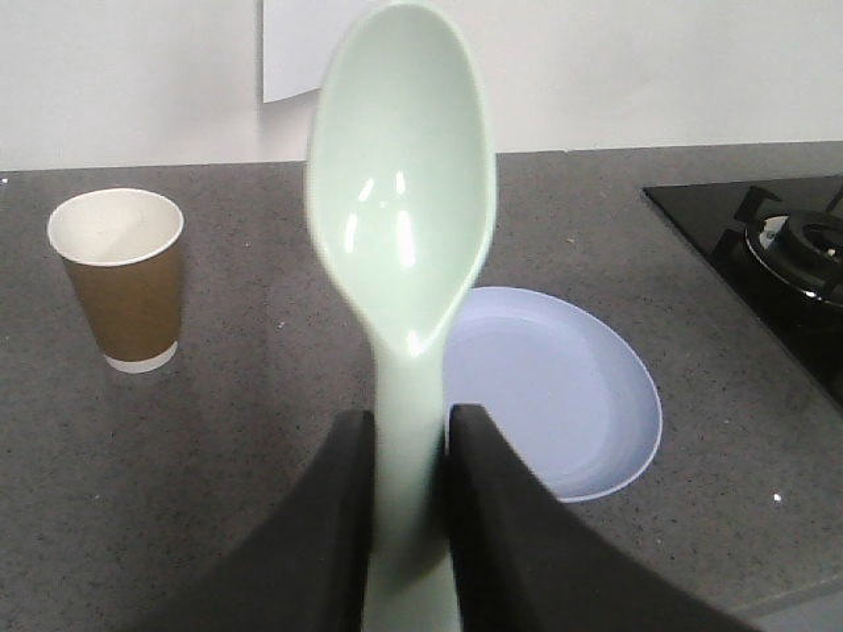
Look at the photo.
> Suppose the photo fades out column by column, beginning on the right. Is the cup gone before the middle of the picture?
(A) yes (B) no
(B)
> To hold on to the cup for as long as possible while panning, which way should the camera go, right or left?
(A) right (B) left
(B)
